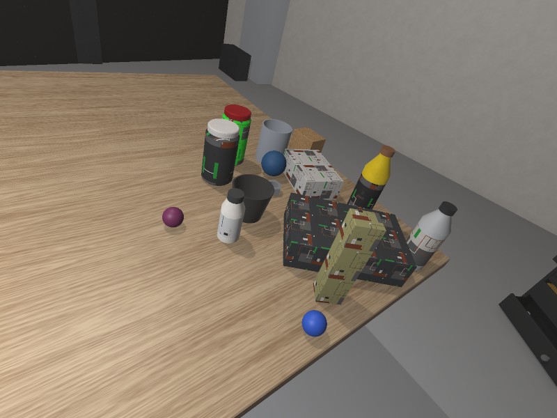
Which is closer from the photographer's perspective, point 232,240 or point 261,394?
point 261,394

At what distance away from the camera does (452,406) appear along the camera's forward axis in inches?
45.70

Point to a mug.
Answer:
(273, 138)

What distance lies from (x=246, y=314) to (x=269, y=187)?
27.6 cm

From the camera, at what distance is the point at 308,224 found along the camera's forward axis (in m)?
0.610

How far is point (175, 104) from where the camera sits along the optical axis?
103.3cm

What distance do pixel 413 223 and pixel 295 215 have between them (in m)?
1.660

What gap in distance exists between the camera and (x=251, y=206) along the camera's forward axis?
0.628 m

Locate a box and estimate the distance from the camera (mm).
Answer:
(312, 174), 773 mm

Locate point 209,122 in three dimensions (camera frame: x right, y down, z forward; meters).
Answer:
(-0.149, -0.186, 0.677)

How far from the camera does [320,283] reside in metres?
0.541

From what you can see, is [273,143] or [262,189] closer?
[262,189]

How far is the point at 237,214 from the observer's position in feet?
1.860

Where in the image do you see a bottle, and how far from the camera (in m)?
(231, 217), 0.568 m

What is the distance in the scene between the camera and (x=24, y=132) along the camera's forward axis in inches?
28.62

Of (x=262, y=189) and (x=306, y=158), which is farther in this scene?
(x=306, y=158)

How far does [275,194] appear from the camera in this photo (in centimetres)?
76.8

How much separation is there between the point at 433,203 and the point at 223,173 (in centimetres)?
204.9

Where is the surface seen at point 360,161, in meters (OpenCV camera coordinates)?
(0.677, -0.395, 2.585)

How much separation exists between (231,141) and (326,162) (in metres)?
0.283
